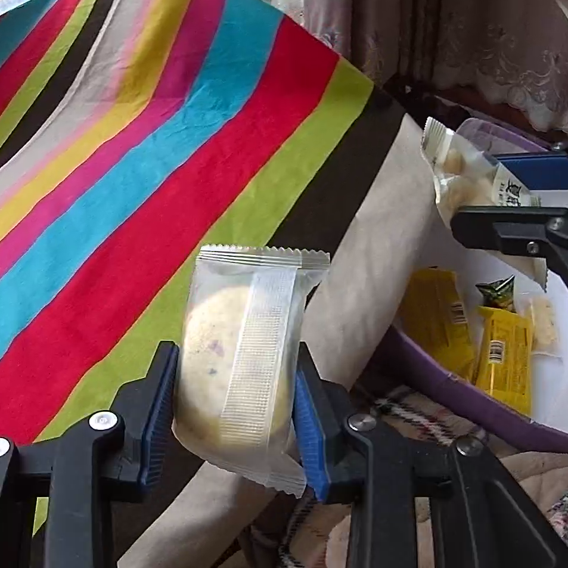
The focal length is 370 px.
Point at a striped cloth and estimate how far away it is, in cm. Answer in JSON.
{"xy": [145, 113], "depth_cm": 37.5}
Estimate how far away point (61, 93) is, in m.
0.406
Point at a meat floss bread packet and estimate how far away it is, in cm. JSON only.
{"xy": [503, 376], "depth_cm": 24.2}
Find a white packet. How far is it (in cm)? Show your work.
Position in the image: (248, 293)
Edge pixels: (180, 360), (294, 372)
Size in pixels = √((294 - 180)² + (372 - 360)²) = 115 px
Actual size ≈ 3.4 cm
Depth = focal length · actual size / size in pixels = 370 · 3.4 / 115 = 10.9 cm
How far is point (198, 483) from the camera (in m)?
0.161
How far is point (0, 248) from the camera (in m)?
0.284
